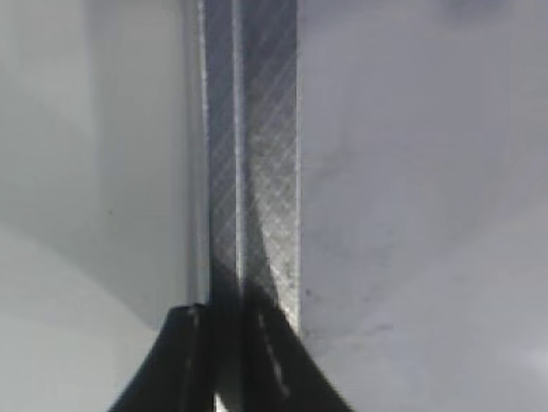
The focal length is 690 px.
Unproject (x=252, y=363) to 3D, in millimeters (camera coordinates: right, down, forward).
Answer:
(-3, 23, 101)

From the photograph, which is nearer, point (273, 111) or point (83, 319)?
point (273, 111)

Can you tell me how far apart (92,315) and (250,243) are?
37mm

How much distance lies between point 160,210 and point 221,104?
0.075ft

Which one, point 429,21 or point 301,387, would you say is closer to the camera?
point 301,387

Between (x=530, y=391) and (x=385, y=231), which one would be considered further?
(x=530, y=391)

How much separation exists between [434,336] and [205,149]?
5.8 centimetres

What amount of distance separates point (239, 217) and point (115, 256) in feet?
0.092

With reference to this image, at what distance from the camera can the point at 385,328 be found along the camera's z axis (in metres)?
0.131

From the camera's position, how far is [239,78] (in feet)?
0.354

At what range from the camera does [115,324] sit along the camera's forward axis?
0.437ft

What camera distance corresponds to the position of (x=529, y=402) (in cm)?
14.5

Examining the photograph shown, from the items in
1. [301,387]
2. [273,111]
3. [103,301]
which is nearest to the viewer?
[301,387]

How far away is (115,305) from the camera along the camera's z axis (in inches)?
5.19

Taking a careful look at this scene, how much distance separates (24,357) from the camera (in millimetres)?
132

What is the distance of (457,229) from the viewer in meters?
0.127

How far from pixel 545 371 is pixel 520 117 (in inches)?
2.10

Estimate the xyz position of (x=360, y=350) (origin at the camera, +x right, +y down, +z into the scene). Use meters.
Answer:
(0.016, 0.027, 0.133)

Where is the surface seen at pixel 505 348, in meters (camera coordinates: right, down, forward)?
(0.044, 0.027, 0.139)

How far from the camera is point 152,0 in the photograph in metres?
0.104

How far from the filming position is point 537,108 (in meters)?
0.122

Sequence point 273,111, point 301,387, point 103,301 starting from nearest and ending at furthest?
point 301,387
point 273,111
point 103,301
